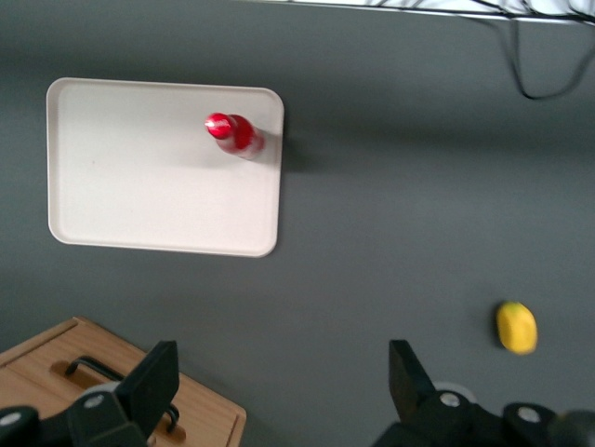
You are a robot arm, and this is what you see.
The tray at (141, 179) stays where it is. Does the bottle need to be moved left or right to reach it? Left.
Does the tray at (141, 179) have a width smaller than 400 mm? Write 1 for yes and 0 for no. 1
